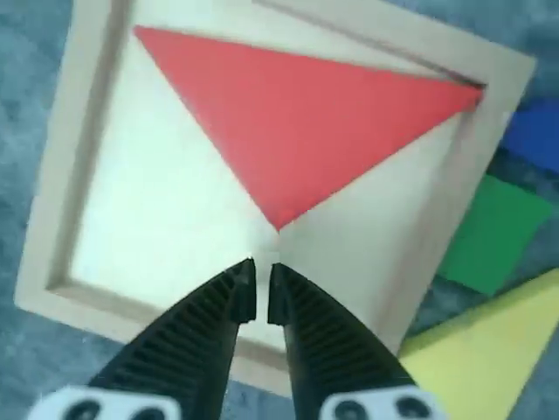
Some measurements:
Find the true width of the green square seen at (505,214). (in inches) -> 0.9 inches
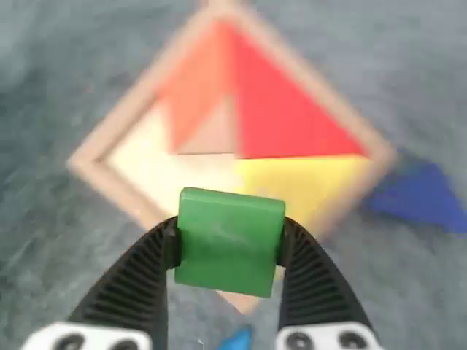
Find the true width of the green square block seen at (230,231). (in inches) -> 1.3 inches
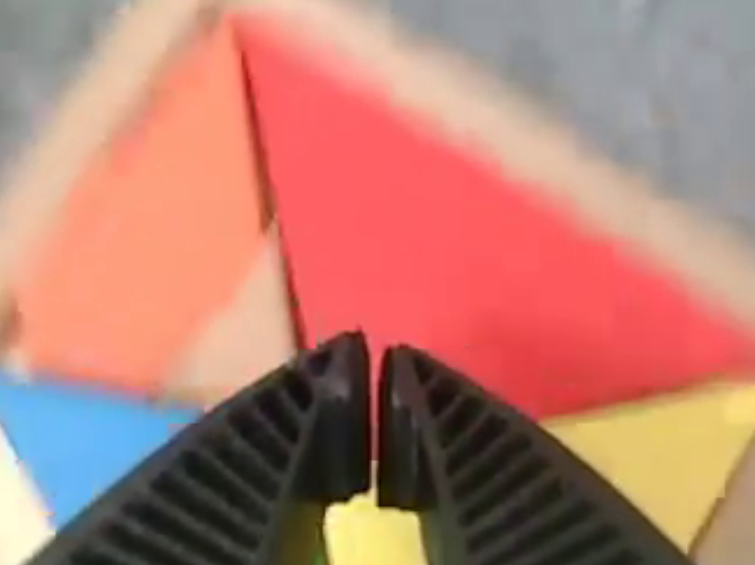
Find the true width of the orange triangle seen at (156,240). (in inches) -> 1.1 inches
